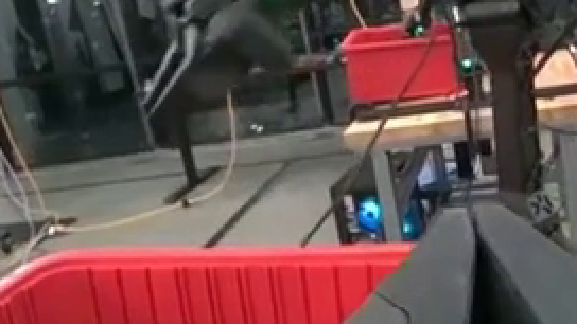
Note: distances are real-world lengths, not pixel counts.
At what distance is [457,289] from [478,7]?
668 millimetres

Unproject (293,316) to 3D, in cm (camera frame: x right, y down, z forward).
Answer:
(0.8, 14.6, 67.1)

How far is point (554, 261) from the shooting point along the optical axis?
78 millimetres

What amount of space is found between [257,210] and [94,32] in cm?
200.6

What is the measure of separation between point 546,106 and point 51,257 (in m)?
1.625

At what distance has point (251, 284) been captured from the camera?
67.7 centimetres

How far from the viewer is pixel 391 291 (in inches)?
2.94

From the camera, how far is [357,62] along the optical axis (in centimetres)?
234.4

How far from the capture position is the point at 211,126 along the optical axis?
16.825ft

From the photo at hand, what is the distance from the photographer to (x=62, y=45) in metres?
5.160

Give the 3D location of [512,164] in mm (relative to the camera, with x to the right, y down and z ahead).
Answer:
(245, 3, 727)

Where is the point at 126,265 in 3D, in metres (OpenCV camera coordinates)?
(-0.151, 0.099, 0.709)

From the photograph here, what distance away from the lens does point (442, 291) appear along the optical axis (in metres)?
0.073

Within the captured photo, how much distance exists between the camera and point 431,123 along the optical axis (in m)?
2.038

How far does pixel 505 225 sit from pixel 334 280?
0.566 m

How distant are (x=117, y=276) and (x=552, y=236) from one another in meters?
0.468

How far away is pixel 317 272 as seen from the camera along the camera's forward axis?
65.1 centimetres
